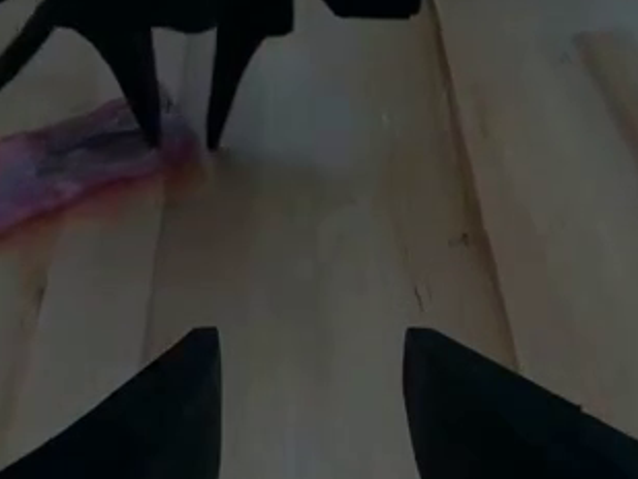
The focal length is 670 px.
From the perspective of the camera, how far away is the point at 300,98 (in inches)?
13.18

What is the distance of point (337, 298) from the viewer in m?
0.264

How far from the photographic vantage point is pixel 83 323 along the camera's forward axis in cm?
26.2

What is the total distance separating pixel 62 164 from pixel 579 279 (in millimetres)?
231

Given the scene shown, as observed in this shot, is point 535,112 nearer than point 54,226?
No

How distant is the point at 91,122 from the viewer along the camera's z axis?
32.9 cm

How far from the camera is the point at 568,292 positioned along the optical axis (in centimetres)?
26.1

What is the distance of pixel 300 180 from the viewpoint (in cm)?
30.2

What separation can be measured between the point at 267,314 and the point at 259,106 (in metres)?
0.120

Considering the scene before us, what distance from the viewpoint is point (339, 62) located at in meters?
0.350

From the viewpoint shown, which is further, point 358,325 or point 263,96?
point 263,96

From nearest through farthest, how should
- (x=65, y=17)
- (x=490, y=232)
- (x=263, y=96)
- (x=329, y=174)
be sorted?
(x=65, y=17) → (x=490, y=232) → (x=329, y=174) → (x=263, y=96)

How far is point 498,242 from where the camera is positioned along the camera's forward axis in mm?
276

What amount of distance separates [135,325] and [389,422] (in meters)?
0.104

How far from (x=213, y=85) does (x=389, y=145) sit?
8.4 cm

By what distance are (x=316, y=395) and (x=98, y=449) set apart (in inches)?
7.14

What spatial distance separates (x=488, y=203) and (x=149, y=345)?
0.151 metres

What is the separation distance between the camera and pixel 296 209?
0.292 meters

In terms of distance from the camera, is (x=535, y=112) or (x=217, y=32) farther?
(x=535, y=112)

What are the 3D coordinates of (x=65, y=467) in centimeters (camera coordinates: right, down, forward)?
(-2.3, 2.1, 6.0)

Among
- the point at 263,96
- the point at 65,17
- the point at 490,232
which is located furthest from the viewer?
the point at 263,96

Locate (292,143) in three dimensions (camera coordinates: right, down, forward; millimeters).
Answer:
(-13, -45, 316)

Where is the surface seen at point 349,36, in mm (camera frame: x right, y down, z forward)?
(16, -109, 363)
